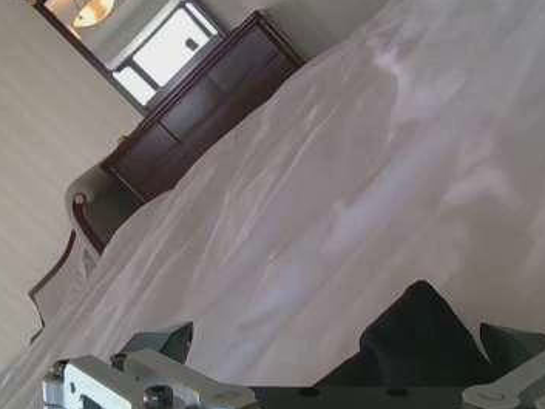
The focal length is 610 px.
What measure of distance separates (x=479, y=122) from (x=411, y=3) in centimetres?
80.2

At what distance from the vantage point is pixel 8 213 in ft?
12.64

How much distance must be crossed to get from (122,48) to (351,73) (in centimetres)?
281.8

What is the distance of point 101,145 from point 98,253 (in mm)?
869

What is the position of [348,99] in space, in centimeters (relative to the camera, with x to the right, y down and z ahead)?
(9.0, -12.4, 70.8)

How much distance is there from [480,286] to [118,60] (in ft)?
11.47

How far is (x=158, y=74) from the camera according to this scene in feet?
11.54

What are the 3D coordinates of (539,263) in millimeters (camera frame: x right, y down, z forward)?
(103, 23, 227)

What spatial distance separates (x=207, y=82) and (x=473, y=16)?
8.561 ft

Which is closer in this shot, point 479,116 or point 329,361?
point 329,361

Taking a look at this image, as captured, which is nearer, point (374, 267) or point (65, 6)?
point (374, 267)

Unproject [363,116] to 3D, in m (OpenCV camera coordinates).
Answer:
(0.093, -0.089, 0.608)

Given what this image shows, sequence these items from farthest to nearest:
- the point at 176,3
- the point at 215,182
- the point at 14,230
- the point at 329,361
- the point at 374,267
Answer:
the point at 14,230
the point at 176,3
the point at 215,182
the point at 374,267
the point at 329,361

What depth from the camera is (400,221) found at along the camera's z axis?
0.34 metres

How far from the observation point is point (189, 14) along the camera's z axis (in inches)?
133.73

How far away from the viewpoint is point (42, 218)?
3.85m

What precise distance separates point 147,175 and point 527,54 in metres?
3.00

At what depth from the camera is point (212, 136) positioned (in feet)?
10.32

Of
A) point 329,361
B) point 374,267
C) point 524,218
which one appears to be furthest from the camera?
point 374,267

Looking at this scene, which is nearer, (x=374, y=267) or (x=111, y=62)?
(x=374, y=267)

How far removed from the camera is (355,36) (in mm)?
1410

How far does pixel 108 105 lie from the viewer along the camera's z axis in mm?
3610

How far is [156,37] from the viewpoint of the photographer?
3.45 m
